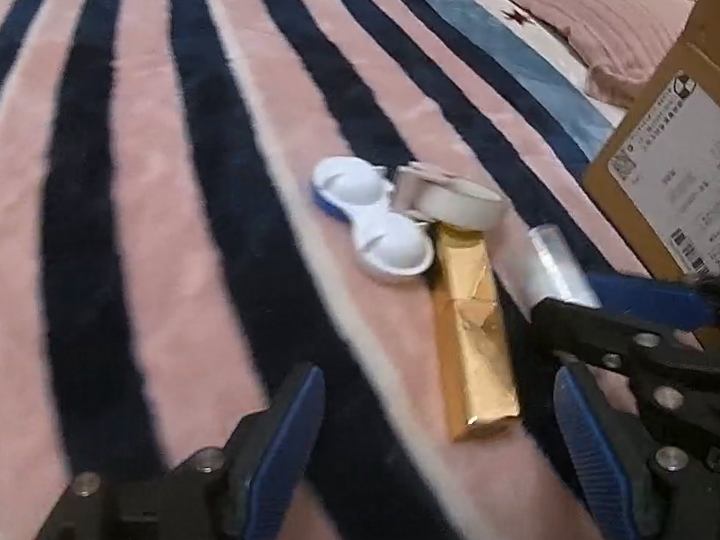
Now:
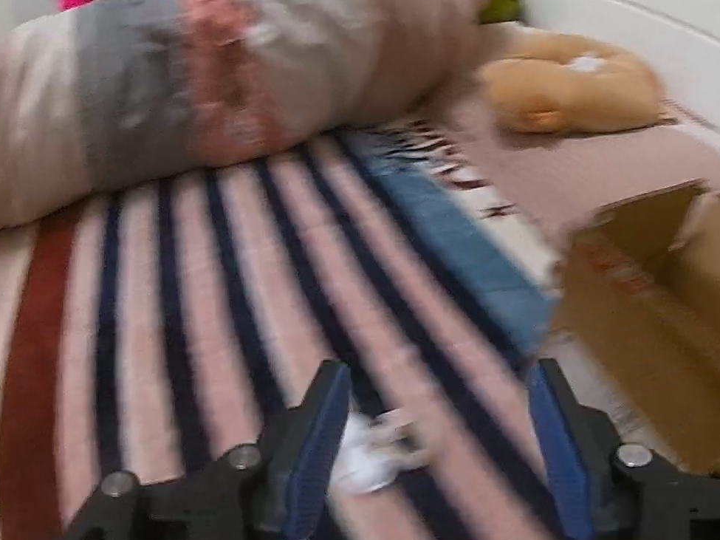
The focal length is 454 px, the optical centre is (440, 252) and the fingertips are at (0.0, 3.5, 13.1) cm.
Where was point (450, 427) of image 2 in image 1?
[497, 202]
